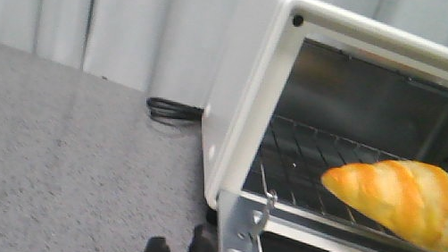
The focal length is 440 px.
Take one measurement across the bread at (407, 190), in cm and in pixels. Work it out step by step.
True span ≈ 5.8 cm
Endpoints: (387, 227), (423, 162)
Span in the image = √((423 − 387)² + (227 − 162)²) = 74 px
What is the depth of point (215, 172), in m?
0.370
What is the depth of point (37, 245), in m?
0.308
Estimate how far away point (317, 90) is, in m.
0.545
